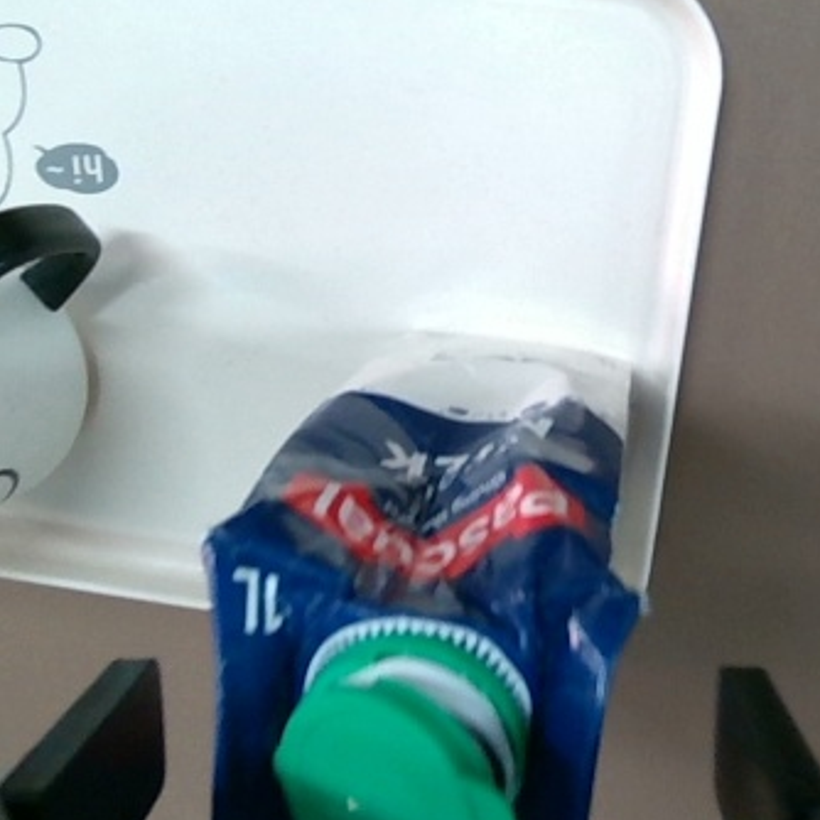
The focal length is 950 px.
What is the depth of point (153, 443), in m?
0.325
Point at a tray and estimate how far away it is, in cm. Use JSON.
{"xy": [335, 146], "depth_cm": 30.3}
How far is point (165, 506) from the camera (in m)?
0.328
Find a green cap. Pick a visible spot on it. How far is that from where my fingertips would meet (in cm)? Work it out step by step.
Where the fingertips would meet: at (449, 691), depth ~ 16.4 cm
Green cap: at (398, 806), depth ~ 11.1 cm
Forward = object depth - fingertip depth = 11.1 - 16.4 = -5.3 cm
Right of the fingertips ~ -0.2 cm
Down from the fingertips ~ -0.6 cm
Straight-line distance = sqrt(forward**2 + right**2 + down**2) = sqrt((-5.3)**2 + (-0.2)**2 + (-0.6)**2) = 5.3 cm
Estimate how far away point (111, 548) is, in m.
0.333
